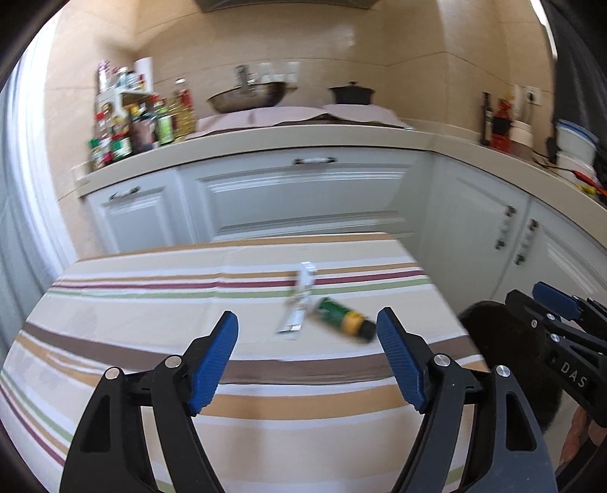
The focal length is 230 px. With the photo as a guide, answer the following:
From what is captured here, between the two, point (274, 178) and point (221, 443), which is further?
point (274, 178)

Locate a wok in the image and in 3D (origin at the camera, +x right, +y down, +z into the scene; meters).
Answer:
(249, 97), at (-0.194, -0.528, 0.633)

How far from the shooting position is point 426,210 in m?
0.77

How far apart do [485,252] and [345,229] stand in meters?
0.45

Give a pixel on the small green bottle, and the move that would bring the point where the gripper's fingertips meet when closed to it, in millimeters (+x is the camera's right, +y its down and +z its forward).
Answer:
[343,321], offset (37, 31, 94)

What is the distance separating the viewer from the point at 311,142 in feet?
1.89

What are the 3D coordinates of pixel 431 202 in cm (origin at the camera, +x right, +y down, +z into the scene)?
(44.1, -18.6, 72.6)

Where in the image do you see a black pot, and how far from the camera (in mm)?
(351, 94), 737 mm

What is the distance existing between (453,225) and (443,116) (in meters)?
0.43

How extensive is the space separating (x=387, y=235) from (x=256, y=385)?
33.1 centimetres

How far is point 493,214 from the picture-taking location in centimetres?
45.6

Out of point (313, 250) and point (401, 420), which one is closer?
point (401, 420)

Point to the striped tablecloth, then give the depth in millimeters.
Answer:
(152, 303), 265 millimeters

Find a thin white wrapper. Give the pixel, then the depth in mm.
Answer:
(300, 303), 259 mm

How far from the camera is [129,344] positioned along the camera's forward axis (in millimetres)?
203

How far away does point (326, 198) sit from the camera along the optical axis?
691 millimetres

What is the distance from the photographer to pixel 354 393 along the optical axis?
0.17 m

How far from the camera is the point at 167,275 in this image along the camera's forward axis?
31.9cm

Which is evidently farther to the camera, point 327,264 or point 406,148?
point 406,148

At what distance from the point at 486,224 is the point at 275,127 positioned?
0.62 m

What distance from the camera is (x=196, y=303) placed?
27.2cm

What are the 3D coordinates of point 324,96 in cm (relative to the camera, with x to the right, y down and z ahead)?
(8.7, -79.4, 96.7)
